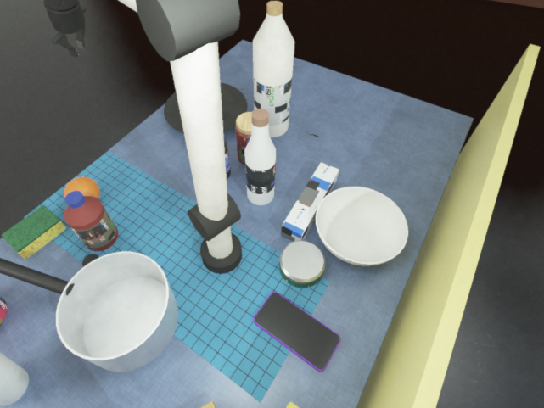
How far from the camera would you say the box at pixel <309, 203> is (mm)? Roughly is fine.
Approximately 736 mm
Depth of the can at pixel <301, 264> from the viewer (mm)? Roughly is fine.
Approximately 663 mm
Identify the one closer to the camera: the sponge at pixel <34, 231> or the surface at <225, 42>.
The sponge at pixel <34, 231>
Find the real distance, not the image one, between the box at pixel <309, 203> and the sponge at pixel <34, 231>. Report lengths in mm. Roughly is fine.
Approximately 547 mm
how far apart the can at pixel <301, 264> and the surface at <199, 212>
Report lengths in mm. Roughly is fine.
Approximately 222 mm
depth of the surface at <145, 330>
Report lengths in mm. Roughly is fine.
Approximately 618 mm
